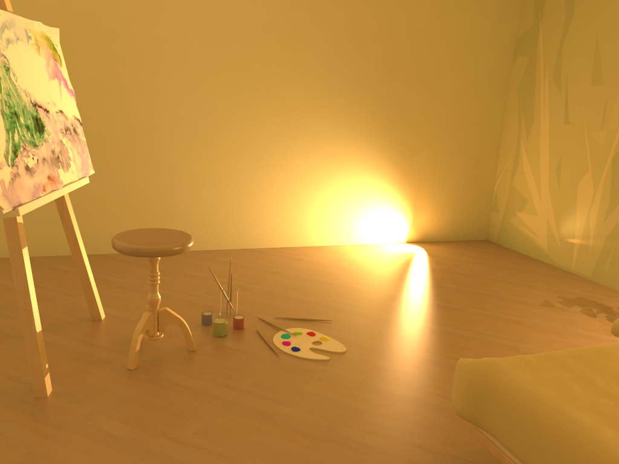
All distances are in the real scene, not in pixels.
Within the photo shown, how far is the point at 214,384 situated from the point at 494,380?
117 cm

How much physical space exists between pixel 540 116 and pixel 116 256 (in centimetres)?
354

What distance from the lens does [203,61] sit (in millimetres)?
3831

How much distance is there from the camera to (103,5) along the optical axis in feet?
11.6

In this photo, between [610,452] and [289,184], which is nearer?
[610,452]

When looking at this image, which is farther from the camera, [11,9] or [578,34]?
[578,34]

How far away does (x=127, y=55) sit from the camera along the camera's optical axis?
12.0 feet

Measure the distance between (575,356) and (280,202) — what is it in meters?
2.87

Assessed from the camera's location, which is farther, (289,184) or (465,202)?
(465,202)

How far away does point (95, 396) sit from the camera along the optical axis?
2088mm

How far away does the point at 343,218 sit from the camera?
14.8 feet

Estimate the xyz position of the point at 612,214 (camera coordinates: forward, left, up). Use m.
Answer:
(3.83, -2.16, 0.12)

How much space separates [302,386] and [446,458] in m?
0.66

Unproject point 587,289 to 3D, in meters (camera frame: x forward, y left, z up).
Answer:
(3.78, -1.96, -0.41)

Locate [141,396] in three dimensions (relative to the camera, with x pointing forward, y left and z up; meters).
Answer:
(2.11, 0.66, -0.65)

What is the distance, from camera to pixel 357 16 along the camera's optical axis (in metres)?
4.14

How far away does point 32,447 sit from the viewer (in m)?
1.77

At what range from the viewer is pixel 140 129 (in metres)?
3.80

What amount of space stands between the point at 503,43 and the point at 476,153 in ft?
3.16

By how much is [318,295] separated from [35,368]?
170 cm

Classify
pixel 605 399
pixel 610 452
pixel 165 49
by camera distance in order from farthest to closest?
pixel 165 49 > pixel 605 399 > pixel 610 452

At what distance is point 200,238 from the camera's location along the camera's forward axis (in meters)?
4.14

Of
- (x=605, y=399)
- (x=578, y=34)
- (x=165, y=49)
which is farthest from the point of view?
(x=578, y=34)
